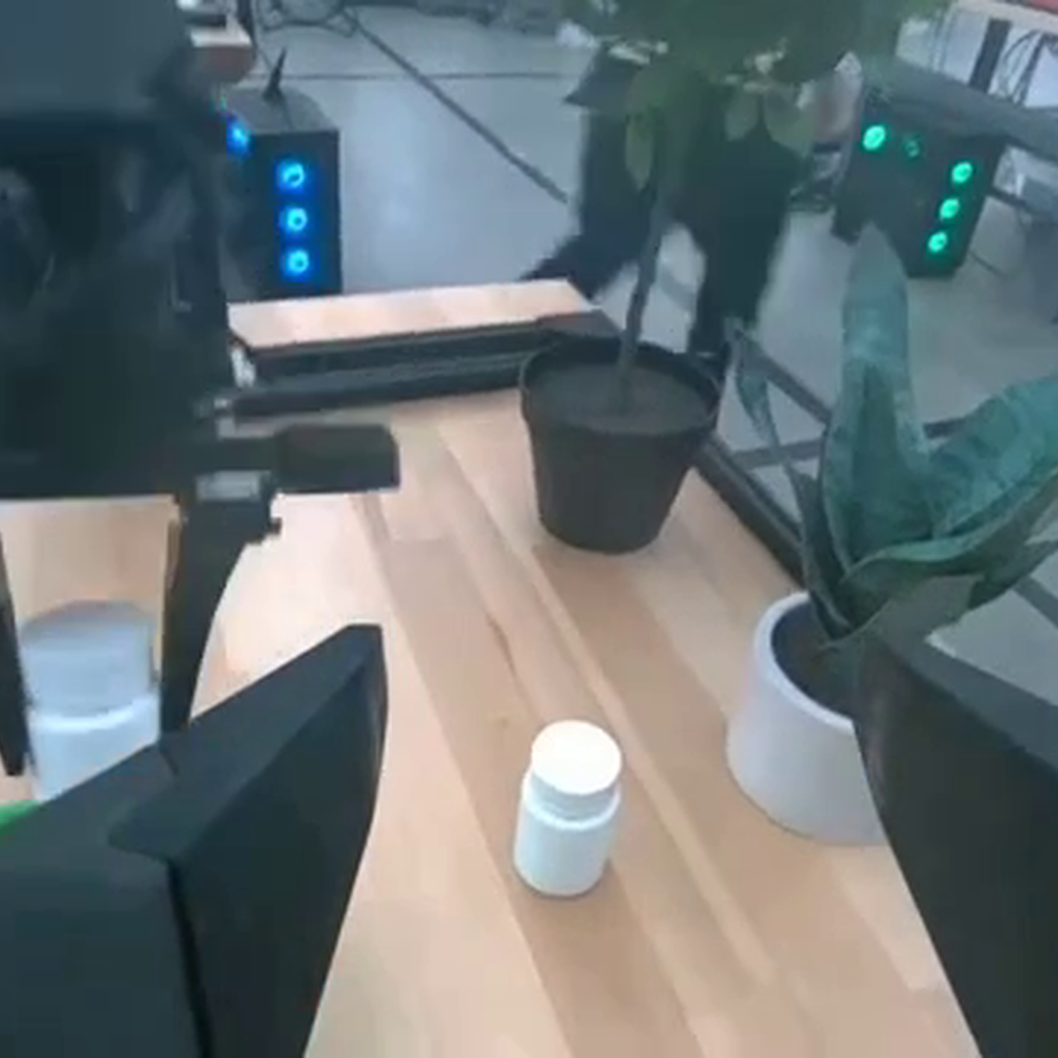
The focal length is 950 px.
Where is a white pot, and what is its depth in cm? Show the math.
Location: (797, 765)
Endpoints: (759, 622), (816, 838)
Size in pixels = √((816 - 759)² + (838 - 622)²) = 223 px
Physical size ≈ 10.4 cm
Depth = focal length · physical size / size in pixels = 950 · 10.4 / 223 = 44.3 cm
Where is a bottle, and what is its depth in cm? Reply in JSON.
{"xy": [568, 792], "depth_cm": 37.5}
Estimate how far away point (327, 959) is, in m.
0.087
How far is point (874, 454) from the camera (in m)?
0.381
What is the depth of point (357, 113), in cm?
420.3
